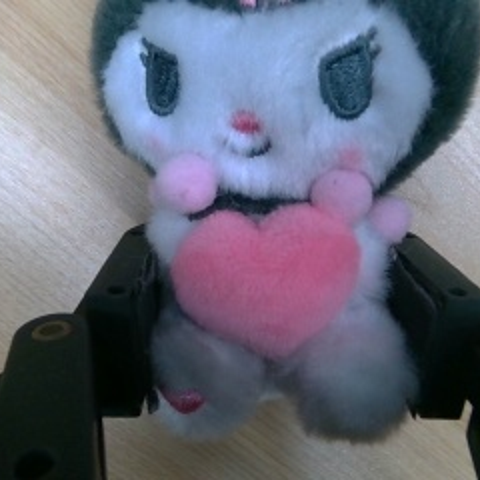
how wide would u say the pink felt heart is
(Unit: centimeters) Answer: ~2.4 cm
